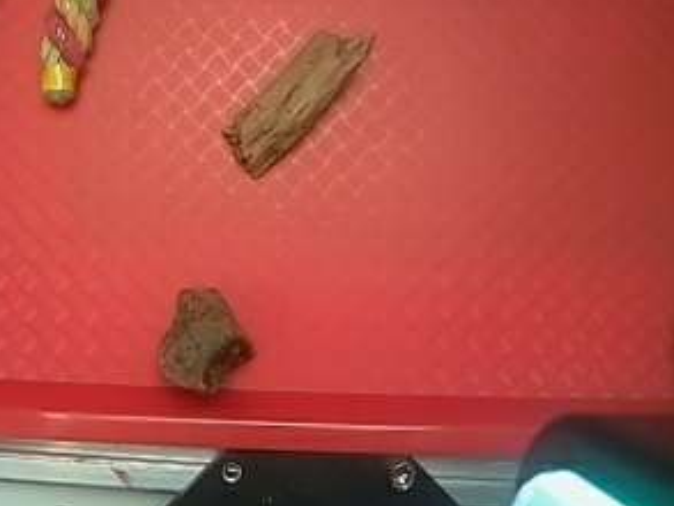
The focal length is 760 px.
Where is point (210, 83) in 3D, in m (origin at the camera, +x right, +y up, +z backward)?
(-0.048, 0.065, -0.288)

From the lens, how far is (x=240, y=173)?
28.9cm

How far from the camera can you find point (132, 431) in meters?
0.269

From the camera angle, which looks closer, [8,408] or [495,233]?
[8,408]

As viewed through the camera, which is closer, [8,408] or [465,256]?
[8,408]

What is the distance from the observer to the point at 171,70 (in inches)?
11.26

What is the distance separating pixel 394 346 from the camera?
0.295m

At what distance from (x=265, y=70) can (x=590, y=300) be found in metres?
0.152

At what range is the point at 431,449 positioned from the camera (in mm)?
284

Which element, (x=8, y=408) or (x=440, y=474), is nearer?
(x=8, y=408)

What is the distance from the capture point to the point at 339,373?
29.1 cm

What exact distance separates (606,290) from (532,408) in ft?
0.176

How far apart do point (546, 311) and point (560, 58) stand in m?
0.099

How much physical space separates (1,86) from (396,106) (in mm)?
154

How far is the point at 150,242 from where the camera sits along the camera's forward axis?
283 mm

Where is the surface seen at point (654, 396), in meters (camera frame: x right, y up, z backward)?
(0.120, -0.055, -0.308)

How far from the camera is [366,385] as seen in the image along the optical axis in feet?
0.960

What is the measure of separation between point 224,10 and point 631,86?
0.532ft

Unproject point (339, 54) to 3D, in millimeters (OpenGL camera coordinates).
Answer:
(2, 73, -282)

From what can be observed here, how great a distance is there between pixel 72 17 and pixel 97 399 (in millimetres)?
142

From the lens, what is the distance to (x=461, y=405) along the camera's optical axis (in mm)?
294
